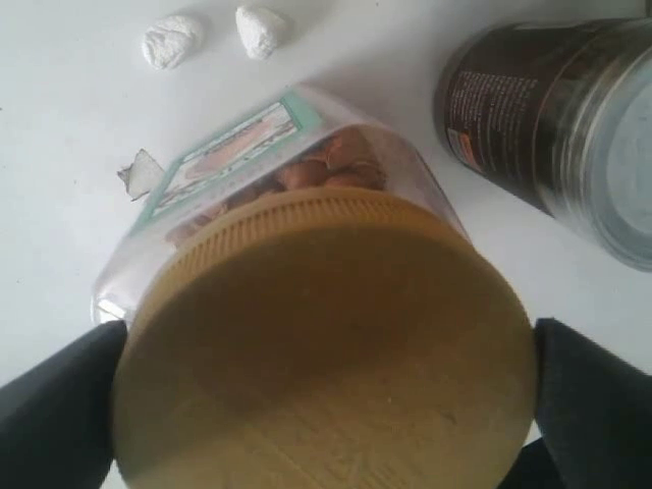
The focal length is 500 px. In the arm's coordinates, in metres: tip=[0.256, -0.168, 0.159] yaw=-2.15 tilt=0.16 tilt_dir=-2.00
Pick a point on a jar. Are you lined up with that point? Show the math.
Jar: at (317, 337)
Spot straight below the gripper: (331, 355)
Gap right in the picture ~ -0.007 m
Gap up in the picture ~ 0.022 m
Picture right, in the arm's axes = (cos(yaw), sin(yaw)) = (cos(-2.15), sin(-2.15)) = (-0.547, -0.837)
Picture up, in the arm's axes = (-sin(yaw), cos(yaw)) = (0.837, -0.547)
Move = gap right * picture right + gap up * picture up = -0.007 * (-0.547, -0.837) + 0.022 * (0.837, -0.547) = (0.022, -0.006) m
Goal = tip + move = (0.256, -0.168) + (0.022, -0.006) = (0.278, -0.174) m
Length of the move = sqrt(0.022**2 + (-0.006)**2) = 0.023 m
Lined up (within 0.02 m)? 0.023 >= 0.02, so no
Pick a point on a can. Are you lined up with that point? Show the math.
Can: at (550, 113)
Spot straight below the gripper: (331, 355)
Gap right in the picture ~ 0.077 m
Gap up in the picture ~ 0.050 m
Picture right, in the arm's axes = (cos(yaw), sin(yaw)) = (cos(-2.15), sin(-2.15)) = (-0.547, -0.837)
Picture up, in the arm's axes = (-sin(yaw), cos(yaw)) = (0.837, -0.547)
Move = gap right * picture right + gap up * picture up = 0.077 * (-0.547, -0.837) + 0.050 * (0.837, -0.547) = (0.000, -0.092) m
Goal = tip + move = (0.256, -0.168) + (0.000, -0.092) = (0.256, -0.260) m
Length of the move = sqrt(0.000**2 + (-0.092)**2) = 0.092 m
Lined up (within 0.02 m)? 0.092 >= 0.02, so no
